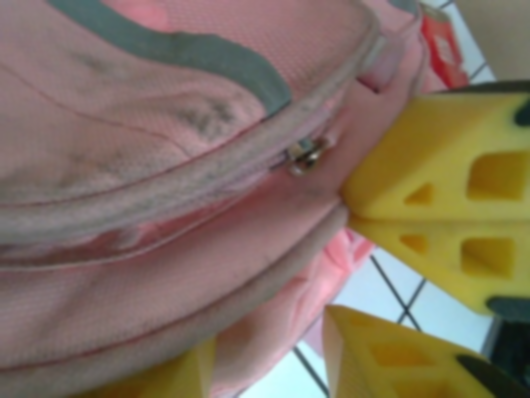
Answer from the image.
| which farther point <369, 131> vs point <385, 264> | Point <385, 264> |
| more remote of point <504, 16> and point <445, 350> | Point <504, 16> |
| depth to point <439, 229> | 7.3 cm |
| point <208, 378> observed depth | 8.4 cm |
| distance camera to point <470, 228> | 7.2 cm |
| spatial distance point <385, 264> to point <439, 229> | 21.4 cm |
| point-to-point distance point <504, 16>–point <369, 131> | 55.1 cm |
